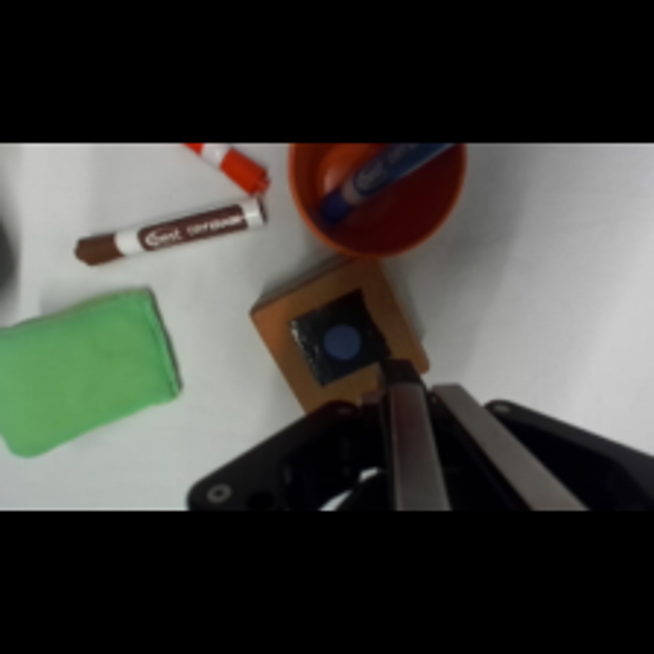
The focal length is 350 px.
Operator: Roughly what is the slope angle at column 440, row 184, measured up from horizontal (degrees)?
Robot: 81
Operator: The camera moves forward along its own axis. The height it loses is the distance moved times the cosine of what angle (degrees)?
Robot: 14
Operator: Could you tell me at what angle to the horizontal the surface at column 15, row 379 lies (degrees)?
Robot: 30
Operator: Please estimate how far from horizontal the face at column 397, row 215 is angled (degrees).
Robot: 77
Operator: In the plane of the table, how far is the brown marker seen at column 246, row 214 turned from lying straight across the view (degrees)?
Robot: 13
